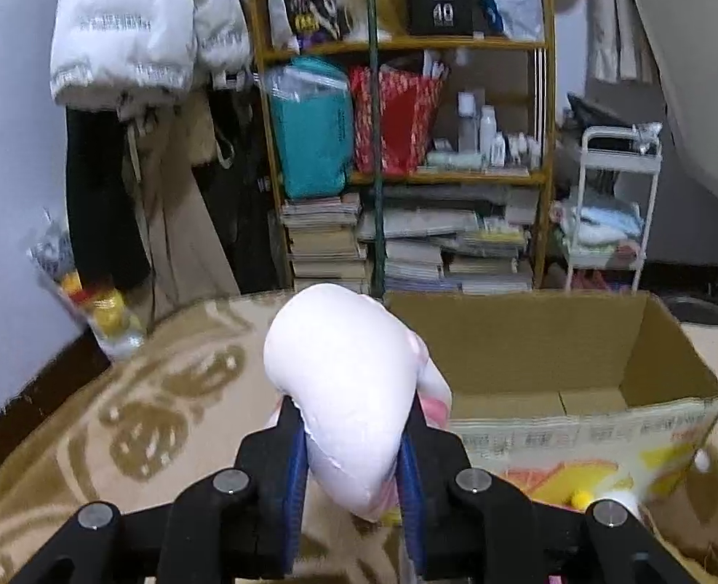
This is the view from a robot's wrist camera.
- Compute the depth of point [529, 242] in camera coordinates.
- 1.108 m
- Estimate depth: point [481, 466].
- 0.251 m
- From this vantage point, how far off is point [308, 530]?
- 0.291 m
